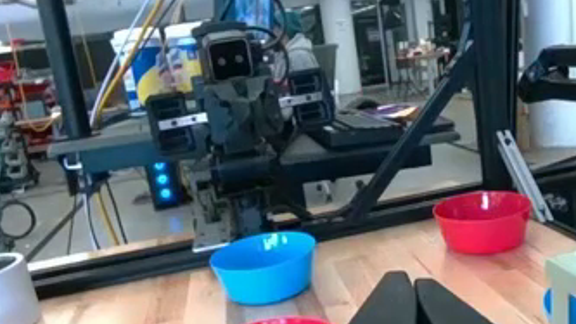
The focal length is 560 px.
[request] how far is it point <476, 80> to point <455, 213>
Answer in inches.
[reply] roughly 7.2 in
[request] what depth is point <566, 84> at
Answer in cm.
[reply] roughly 78.6 cm
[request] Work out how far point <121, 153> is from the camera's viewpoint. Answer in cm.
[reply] roughly 108.9 cm
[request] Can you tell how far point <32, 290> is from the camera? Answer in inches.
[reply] roughly 26.2 in
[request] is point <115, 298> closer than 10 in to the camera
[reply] no
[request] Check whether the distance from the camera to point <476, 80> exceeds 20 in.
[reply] yes
